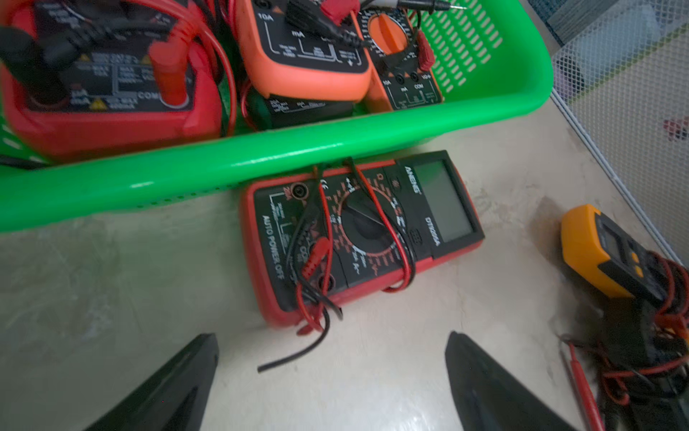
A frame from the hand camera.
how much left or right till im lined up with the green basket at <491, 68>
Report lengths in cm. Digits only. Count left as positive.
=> -14
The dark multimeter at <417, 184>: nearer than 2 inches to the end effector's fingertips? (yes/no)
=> no
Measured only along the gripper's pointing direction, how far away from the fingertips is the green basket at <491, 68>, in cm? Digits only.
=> 17
